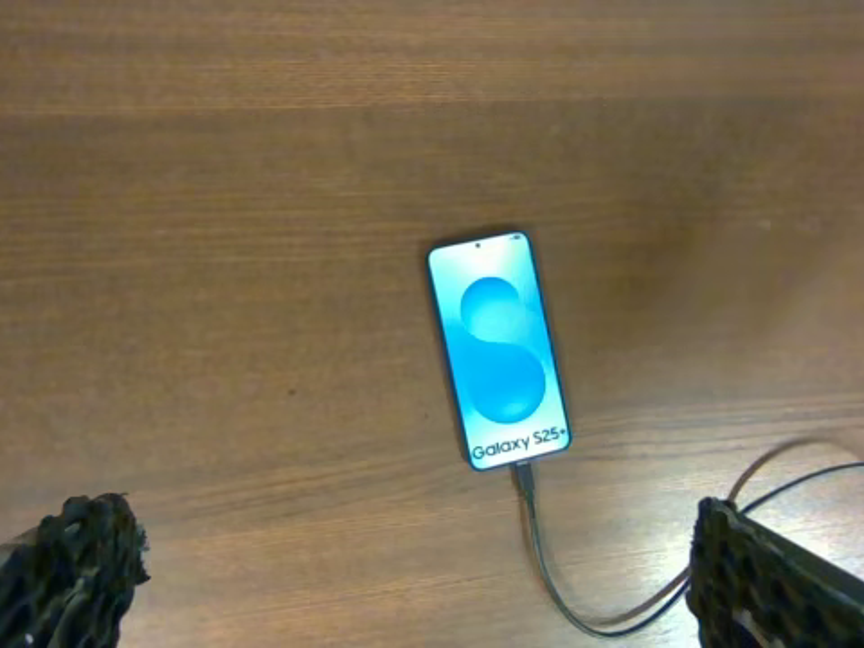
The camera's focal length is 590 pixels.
Input: Width of the phone near <483, 270> greater than 100 mm?
Output: Nope.
Input: I want to know how far the phone near <483, 270> is from the camera. Tell me briefly.
Output: The camera is 406 mm from the phone near <483, 270>.
Input: Give me a length estimate for the phone near <483, 270>. Tell me briefly.
Output: Maybe 155 mm.
